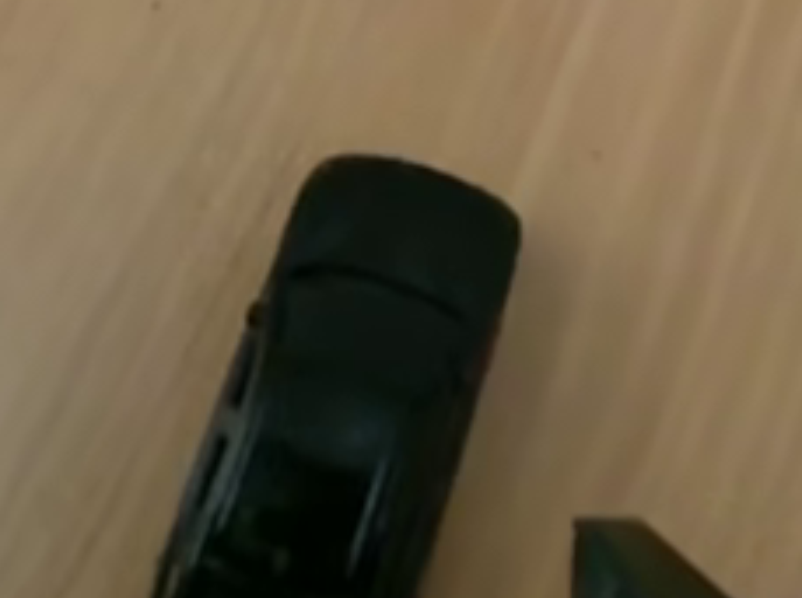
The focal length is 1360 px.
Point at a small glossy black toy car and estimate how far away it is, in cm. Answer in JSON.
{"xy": [337, 445], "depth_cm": 14.5}
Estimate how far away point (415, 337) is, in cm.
15.0
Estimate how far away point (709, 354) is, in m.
0.168
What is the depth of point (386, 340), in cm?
14.9
